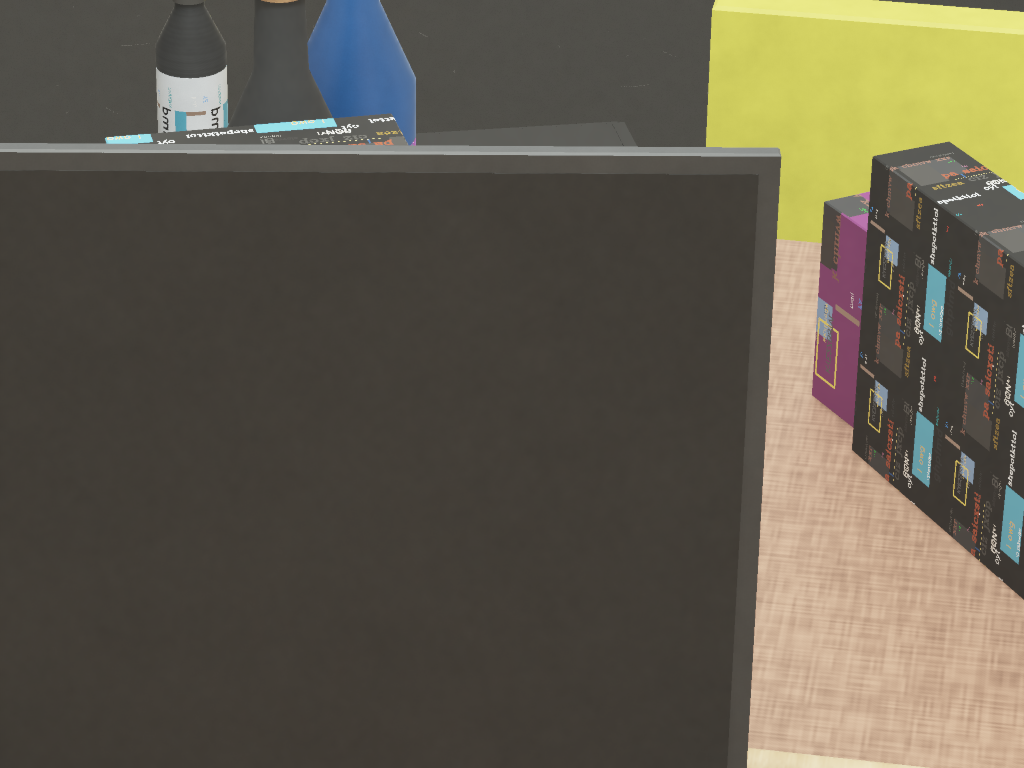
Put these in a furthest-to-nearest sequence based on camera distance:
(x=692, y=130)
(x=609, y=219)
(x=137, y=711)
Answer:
1. (x=692, y=130)
2. (x=137, y=711)
3. (x=609, y=219)

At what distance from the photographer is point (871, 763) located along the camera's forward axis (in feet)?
5.674

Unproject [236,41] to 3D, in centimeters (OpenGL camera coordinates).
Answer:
(-40.8, 50.8, -508.5)

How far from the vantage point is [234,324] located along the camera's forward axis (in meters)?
1.448

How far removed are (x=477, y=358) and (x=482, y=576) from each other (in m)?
0.108

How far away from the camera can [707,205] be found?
1.426 metres

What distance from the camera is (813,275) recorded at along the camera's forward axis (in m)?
2.280

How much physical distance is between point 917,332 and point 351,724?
0.554 metres

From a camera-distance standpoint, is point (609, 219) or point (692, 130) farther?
point (692, 130)

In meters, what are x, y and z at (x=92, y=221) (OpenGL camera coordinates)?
(-0.174, 0.067, -1.424)

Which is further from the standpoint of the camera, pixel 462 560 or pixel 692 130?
pixel 692 130

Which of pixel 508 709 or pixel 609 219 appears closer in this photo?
pixel 609 219

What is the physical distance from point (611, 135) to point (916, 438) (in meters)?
1.216

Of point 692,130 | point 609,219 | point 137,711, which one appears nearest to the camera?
point 609,219

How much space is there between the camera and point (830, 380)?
6.907 ft

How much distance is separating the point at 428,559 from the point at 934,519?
0.564 meters

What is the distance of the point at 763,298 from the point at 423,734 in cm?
26.2

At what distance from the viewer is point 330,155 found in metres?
1.413

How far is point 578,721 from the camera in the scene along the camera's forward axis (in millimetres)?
1545

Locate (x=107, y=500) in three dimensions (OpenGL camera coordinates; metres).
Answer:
(-0.175, -0.050, -1.487)

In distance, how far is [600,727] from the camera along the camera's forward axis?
1.547 metres

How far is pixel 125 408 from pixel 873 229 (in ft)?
2.147

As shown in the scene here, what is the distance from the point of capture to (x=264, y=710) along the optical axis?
1539mm
